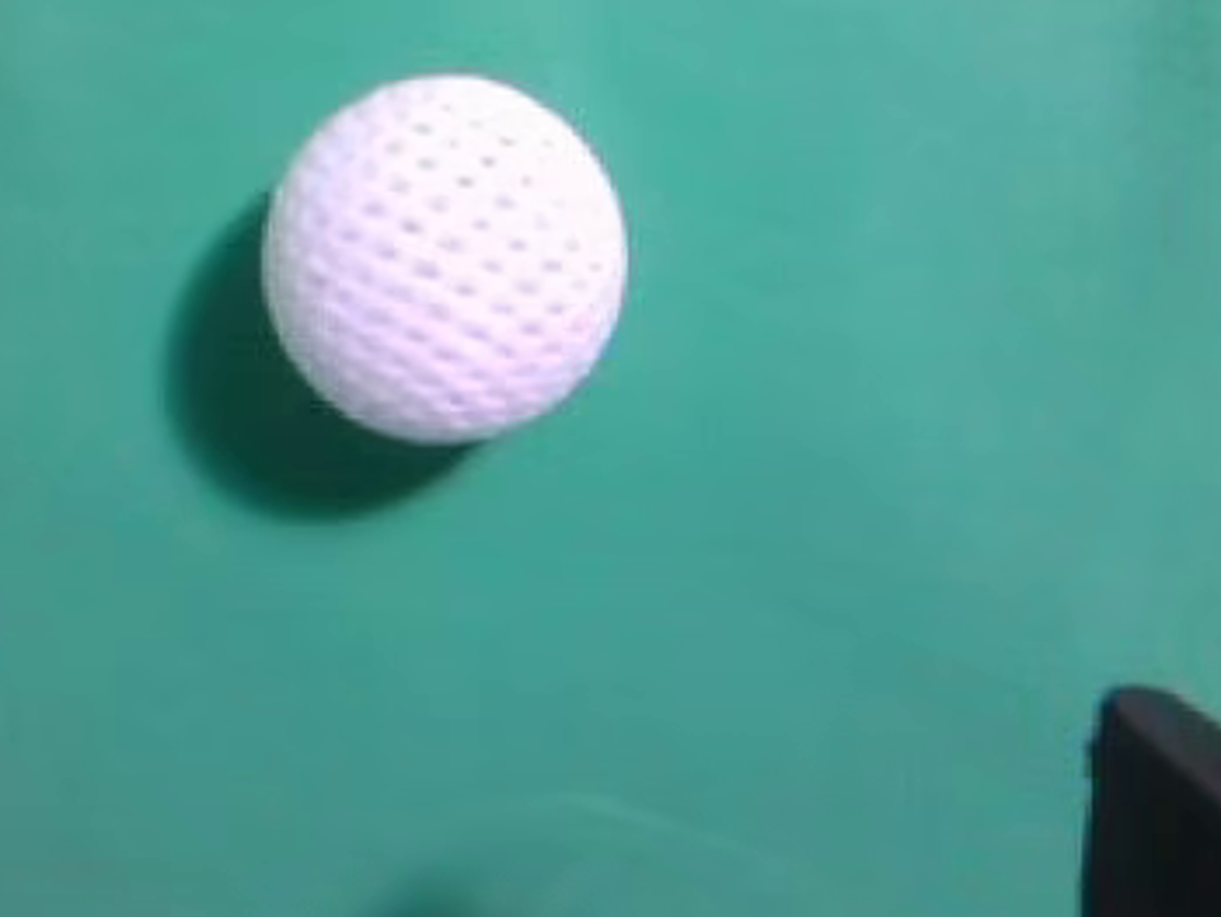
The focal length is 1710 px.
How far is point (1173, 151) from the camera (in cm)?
20.5
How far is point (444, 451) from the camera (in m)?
0.214
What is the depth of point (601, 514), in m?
0.214
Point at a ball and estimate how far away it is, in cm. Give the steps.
Position in the image: (444, 238)
Endpoints: (281, 341), (606, 179)
Size in the image = √((606 − 281)² + (341 − 179)²) = 363 px
Real size ≈ 3.8 cm
Depth = focal length × real size / size in the image = 1710 × 3.8 / 363 = 17.9 cm
